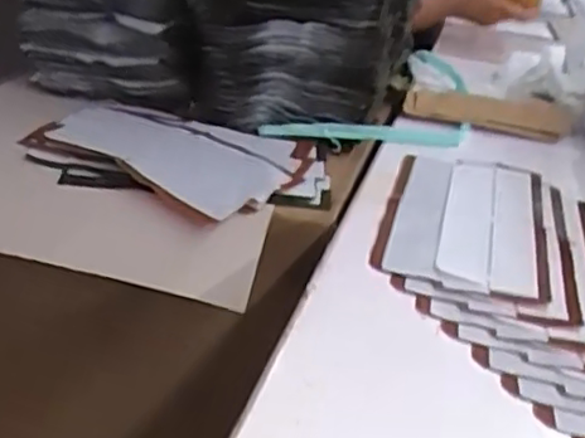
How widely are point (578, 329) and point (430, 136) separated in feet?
1.107

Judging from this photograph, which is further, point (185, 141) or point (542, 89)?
point (542, 89)

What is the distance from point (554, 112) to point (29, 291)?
1.935 ft

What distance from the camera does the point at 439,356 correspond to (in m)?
0.480

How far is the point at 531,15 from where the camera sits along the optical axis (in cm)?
109.7

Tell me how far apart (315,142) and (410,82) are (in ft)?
0.733

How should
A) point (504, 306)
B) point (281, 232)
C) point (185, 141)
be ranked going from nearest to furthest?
point (504, 306) < point (281, 232) < point (185, 141)

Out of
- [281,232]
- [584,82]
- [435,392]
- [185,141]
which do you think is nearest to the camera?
[435,392]

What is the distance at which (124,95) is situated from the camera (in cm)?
83.6

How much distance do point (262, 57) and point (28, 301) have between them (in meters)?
0.362

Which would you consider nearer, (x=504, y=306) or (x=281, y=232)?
(x=504, y=306)

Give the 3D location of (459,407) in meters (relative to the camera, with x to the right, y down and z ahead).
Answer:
(0.096, 0.109, 0.448)

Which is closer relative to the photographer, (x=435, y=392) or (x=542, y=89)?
(x=435, y=392)

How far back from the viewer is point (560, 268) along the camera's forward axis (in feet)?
1.811

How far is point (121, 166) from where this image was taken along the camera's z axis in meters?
0.698

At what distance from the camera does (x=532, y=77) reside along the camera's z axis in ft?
2.990

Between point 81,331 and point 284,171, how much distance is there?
28.0 cm

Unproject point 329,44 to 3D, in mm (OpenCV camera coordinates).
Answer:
(36, -172, 747)

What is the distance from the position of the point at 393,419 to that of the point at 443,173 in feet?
1.029

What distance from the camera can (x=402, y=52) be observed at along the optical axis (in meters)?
0.888

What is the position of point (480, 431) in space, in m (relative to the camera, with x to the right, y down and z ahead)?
(0.104, 0.118, 0.430)

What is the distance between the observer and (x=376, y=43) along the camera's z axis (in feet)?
2.372

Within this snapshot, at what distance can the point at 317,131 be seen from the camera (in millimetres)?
779
